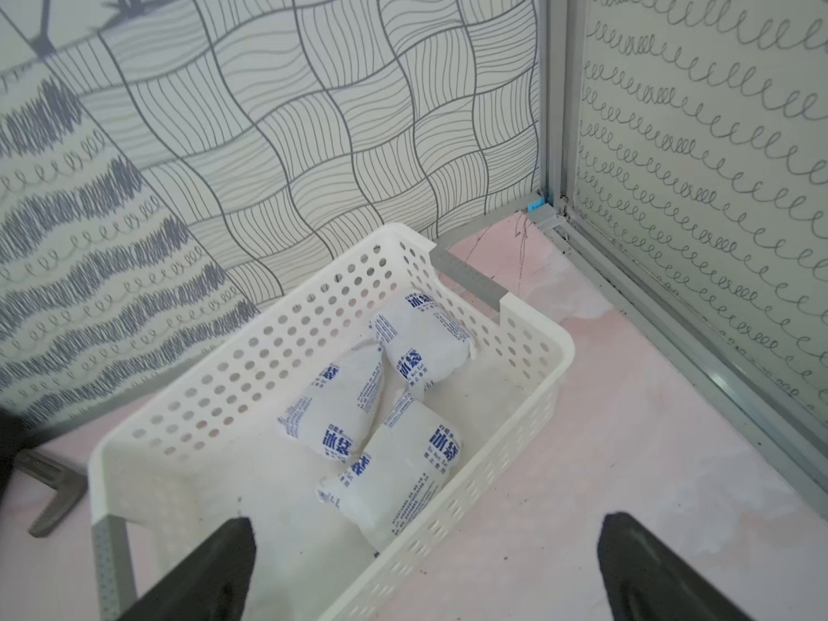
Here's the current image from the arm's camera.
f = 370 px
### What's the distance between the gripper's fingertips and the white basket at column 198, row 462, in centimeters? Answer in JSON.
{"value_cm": 32.3}

